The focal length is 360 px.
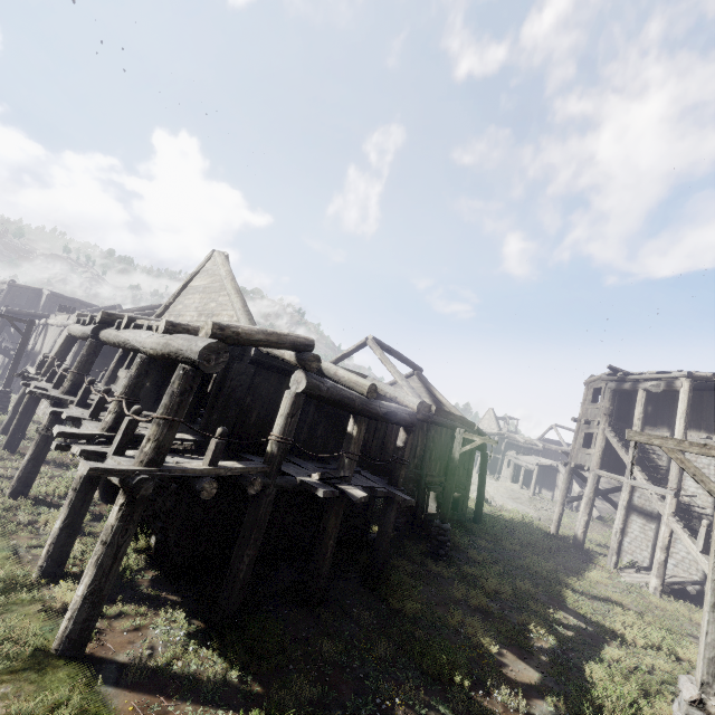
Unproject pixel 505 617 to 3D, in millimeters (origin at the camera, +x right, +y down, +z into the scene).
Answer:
(4141, 7266, 10000)

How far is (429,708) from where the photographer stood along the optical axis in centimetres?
605

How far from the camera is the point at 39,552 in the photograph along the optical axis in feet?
24.8

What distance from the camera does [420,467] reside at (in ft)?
50.9

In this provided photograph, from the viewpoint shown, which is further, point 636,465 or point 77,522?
point 636,465

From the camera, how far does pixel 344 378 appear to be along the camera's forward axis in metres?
10.1

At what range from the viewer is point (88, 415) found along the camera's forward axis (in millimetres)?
8406

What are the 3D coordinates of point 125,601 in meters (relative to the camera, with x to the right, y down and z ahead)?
(-4.41, 4.65, 6.80)

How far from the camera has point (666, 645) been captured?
1070cm

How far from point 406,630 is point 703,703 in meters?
5.01

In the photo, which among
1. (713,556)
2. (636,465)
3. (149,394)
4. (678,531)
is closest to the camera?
(713,556)

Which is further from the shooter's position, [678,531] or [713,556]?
[678,531]

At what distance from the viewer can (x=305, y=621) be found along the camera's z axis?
7555mm

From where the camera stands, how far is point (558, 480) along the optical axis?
3366cm

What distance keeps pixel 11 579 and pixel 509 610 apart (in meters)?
11.7

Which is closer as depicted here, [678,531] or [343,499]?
[343,499]

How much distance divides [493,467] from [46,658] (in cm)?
4726

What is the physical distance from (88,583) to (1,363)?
4094 cm

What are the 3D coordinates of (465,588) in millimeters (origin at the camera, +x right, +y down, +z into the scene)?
(3378, 7230, 11203)

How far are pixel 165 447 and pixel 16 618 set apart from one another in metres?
3.29

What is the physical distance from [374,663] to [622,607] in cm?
1131

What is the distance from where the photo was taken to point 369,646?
23.6 ft

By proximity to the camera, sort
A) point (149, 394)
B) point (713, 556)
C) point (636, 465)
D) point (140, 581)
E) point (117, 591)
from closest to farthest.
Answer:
1. point (713, 556)
2. point (117, 591)
3. point (140, 581)
4. point (149, 394)
5. point (636, 465)
